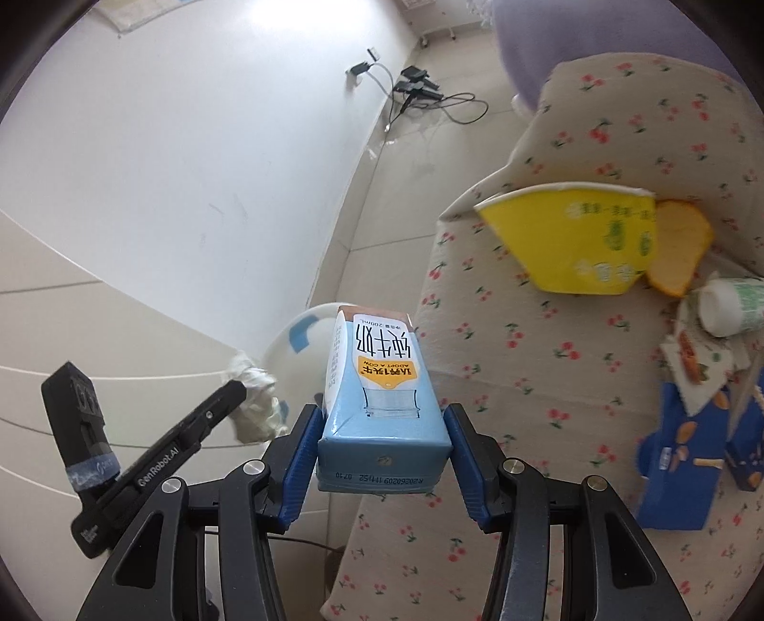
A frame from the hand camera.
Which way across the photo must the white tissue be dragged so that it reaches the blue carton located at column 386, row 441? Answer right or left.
right

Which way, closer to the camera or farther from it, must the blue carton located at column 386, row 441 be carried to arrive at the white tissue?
farther

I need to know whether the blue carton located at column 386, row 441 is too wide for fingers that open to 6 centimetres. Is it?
Nope

